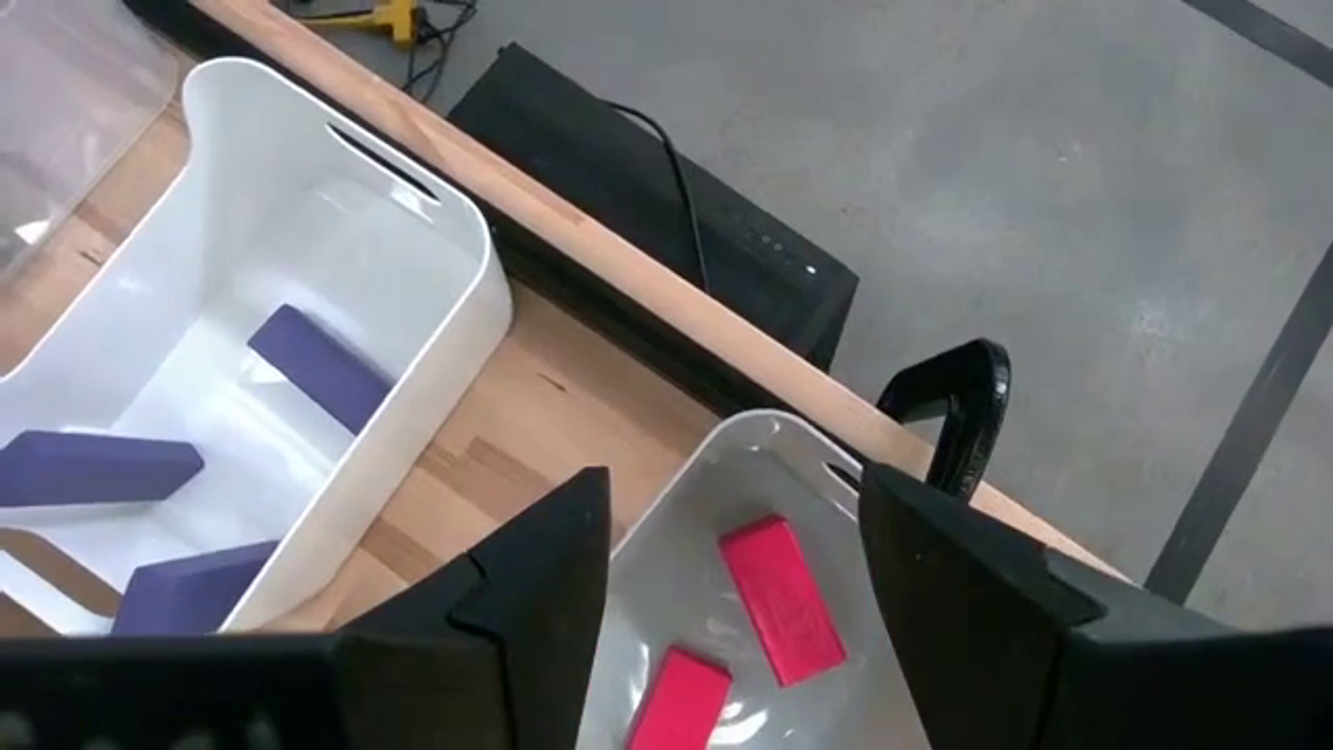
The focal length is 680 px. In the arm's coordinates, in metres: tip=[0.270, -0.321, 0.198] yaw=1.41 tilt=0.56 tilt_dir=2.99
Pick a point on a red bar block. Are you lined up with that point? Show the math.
Red bar block: pixel (761, 548)
Spot straight below the gripper: (706, 508)
Gap right in the picture ~ 0.021 m
Gap up in the picture ~ -0.017 m
Picture right, in the arm's axes = (cos(yaw), sin(yaw)) = (cos(1.41), sin(1.41)) = (0.160, 0.987)
Picture up, in the arm's axes = (-sin(yaw), cos(yaw)) = (-0.987, 0.160)
Move = gap right * picture right + gap up * picture up = 0.021 * (0.160, 0.987) + (-0.017) * (-0.987, 0.160) = (0.020, 0.018) m
New position = tip + move = (0.270, -0.321) + (0.020, 0.018) = (0.290, -0.303) m
Distance to move = sqrt(0.020**2 + 0.018**2) = 0.027 m
Lined up (within 0.02 m)? 0.027 >= 0.02, so no
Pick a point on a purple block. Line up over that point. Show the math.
Purple block: pixel (325, 371)
Spot straight below the gripper: (706, 508)
Gap right in the picture ~ -0.167 m
Gap up in the picture ~ 0.058 m
Picture right, in the arm's axes = (cos(yaw), sin(yaw)) = (cos(1.41), sin(1.41)) = (0.160, 0.987)
Picture up, in the arm's axes = (-sin(yaw), cos(yaw)) = (-0.987, 0.160)
Move = gap right * picture right + gap up * picture up = -0.167 * (0.160, 0.987) + 0.058 * (-0.987, 0.160) = (-0.084, -0.156) m
New position = tip + move = (0.270, -0.321) + (-0.084, -0.156) = (0.186, -0.477) m
Distance to move = sqrt((-0.084)**2 + (-0.156)**2) = 0.177 m
Lined up before moving (within 0.02 m)? 0.177 >= 0.02, so no
